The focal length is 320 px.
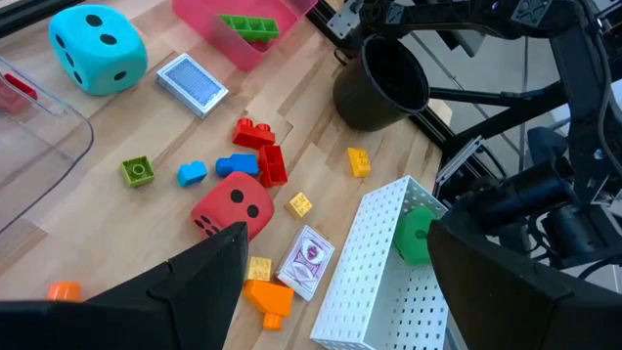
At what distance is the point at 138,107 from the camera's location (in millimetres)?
456

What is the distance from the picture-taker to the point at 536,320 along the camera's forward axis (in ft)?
0.204

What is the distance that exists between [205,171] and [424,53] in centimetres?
285.7

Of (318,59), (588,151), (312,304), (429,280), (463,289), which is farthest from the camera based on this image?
(318,59)

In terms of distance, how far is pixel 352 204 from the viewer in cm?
61.1

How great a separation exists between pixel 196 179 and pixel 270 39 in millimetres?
330

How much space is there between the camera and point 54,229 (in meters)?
0.358

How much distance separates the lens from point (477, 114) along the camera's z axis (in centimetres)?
292.2

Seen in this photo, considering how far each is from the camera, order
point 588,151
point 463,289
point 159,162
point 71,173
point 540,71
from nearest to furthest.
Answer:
point 463,289 < point 588,151 < point 71,173 < point 159,162 < point 540,71

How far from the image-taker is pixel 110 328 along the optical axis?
0.142 feet

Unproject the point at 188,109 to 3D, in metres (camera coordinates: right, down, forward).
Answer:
(-0.192, -0.102, 0.496)

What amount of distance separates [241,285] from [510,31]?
539 millimetres

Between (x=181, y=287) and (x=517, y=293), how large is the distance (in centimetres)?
7.0

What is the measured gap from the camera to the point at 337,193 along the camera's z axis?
601 mm

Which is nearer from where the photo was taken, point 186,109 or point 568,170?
point 568,170

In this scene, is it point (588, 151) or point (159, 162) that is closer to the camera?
point (588, 151)

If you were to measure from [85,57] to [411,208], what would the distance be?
0.536 meters

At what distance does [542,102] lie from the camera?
64.2 centimetres

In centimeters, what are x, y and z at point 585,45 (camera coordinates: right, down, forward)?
(32.6, -15.4, 37.3)

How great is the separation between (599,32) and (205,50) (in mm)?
559

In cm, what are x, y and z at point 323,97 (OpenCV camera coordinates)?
(2.6, -16.4, 67.0)

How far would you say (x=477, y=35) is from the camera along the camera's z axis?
1.093m

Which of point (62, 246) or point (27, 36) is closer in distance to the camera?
point (62, 246)
